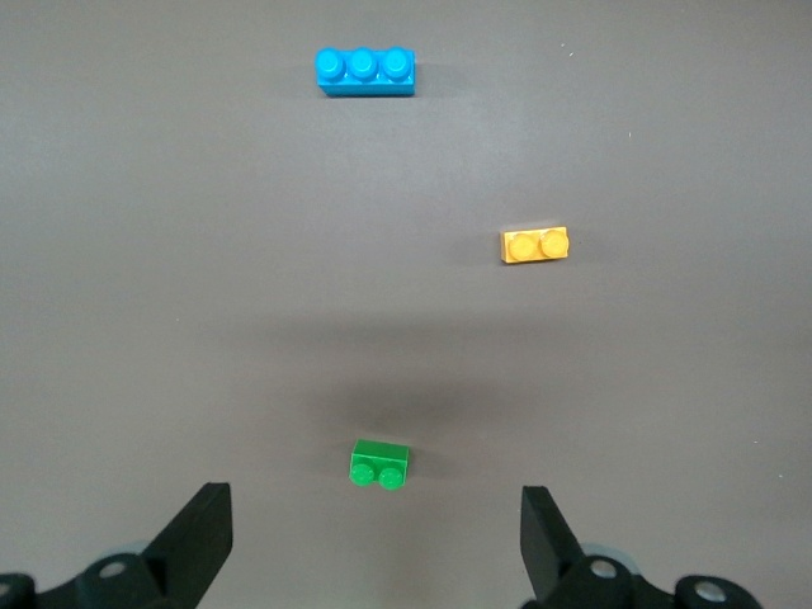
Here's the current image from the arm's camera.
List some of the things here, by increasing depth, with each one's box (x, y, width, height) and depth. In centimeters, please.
blue toy brick: [315, 47, 100, 49], 45.7 cm
yellow toy brick: [501, 227, 67, 37], 48.6 cm
green toy brick: [349, 439, 61, 52], 55.2 cm

